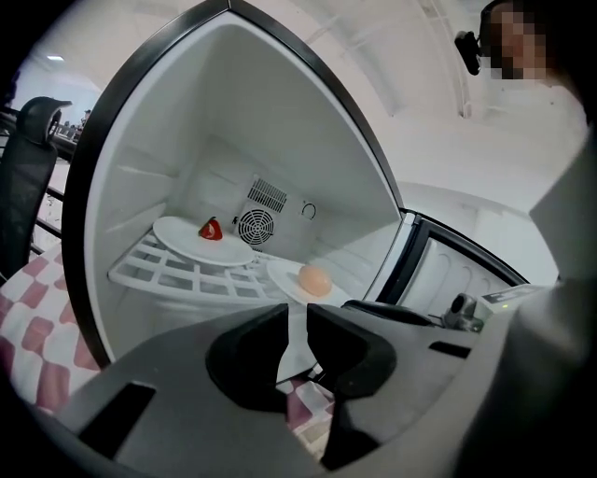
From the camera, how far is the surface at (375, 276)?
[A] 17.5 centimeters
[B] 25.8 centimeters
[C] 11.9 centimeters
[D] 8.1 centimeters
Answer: B
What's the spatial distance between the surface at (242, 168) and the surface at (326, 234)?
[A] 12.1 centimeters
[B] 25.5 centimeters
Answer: B
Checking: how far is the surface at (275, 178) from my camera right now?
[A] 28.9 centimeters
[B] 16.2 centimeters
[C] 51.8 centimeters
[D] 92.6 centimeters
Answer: A
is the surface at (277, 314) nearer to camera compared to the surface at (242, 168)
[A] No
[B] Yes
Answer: B
